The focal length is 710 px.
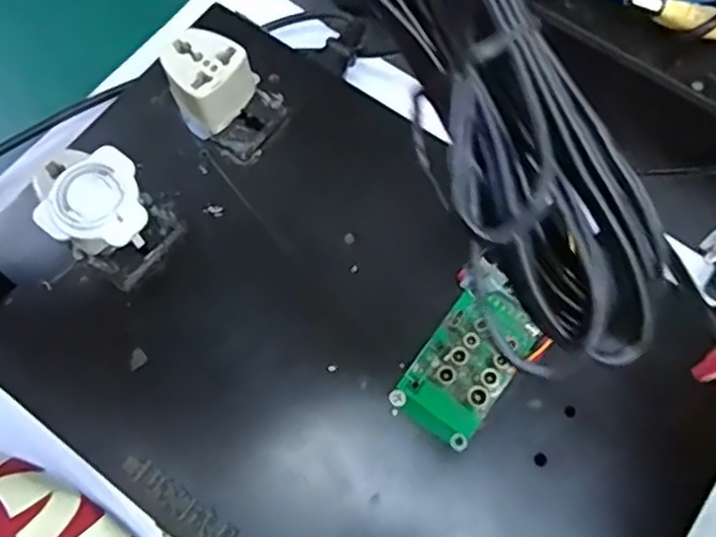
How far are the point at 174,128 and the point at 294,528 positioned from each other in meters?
0.210

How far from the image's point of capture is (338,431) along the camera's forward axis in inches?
12.38

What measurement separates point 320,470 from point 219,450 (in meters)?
0.046

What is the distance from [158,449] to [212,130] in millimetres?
163

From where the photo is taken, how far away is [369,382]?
0.322 metres

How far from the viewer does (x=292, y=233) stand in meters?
0.348

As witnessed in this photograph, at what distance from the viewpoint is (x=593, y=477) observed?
0.304 meters

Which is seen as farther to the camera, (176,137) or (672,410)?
(176,137)

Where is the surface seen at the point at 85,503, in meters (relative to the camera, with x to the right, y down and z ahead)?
(-0.117, 0.101, 0.302)

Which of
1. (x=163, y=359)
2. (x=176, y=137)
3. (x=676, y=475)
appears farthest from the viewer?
(x=176, y=137)

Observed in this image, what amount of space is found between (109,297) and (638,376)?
0.814 ft

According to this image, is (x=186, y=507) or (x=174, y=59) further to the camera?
(x=174, y=59)

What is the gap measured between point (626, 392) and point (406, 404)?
9.7cm

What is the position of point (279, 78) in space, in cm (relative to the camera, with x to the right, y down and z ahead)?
(-4.3, -10.3, 38.4)

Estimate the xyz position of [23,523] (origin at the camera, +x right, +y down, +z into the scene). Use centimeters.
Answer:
(-13.0, 9.9, 27.3)

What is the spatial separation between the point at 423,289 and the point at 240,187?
0.108 m

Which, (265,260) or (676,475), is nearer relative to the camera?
(676,475)

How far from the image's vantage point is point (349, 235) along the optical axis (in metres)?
0.349

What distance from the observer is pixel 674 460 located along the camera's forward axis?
11.79 inches

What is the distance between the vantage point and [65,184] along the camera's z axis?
12.39 inches

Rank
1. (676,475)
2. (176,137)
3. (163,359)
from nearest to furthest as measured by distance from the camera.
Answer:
(676,475)
(163,359)
(176,137)

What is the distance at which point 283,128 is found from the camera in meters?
0.373

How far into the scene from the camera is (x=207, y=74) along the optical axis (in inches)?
13.63
